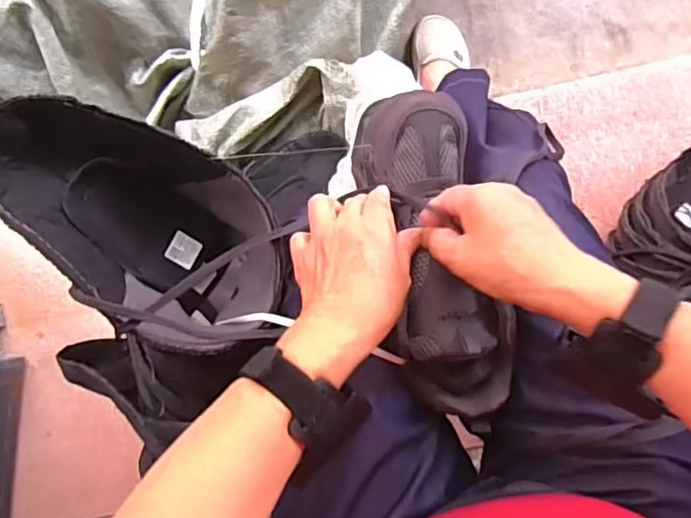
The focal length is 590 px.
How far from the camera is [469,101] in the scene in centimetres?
59.6

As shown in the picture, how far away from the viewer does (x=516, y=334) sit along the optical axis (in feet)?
1.500

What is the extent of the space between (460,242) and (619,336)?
0.359ft

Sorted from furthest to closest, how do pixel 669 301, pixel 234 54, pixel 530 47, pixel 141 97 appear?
pixel 530 47 > pixel 141 97 > pixel 234 54 > pixel 669 301

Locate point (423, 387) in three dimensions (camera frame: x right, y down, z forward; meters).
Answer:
(0.061, 0.100, 0.459)

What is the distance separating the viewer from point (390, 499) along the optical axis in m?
0.434

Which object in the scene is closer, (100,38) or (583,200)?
(100,38)

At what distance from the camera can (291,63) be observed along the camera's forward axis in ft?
2.570

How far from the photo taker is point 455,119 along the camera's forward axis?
450 millimetres

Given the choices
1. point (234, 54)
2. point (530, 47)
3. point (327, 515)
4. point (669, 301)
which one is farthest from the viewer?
point (530, 47)

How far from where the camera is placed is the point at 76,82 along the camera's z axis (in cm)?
77.7

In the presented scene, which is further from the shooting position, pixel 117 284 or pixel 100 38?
pixel 100 38

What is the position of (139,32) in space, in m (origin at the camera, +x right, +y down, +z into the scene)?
(-0.270, -0.297, 0.777)

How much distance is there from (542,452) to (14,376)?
817 mm

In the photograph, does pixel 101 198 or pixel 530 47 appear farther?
pixel 530 47

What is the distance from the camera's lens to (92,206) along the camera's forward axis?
45.2 centimetres

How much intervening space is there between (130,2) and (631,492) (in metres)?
0.755

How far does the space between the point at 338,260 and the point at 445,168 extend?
12.6 centimetres

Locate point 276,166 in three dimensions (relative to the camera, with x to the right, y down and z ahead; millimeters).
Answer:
(-90, -122, 777)

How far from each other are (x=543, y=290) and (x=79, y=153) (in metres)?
0.338

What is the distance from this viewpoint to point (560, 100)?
0.887 m

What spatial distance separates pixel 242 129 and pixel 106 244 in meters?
0.361

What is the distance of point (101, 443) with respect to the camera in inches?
36.79
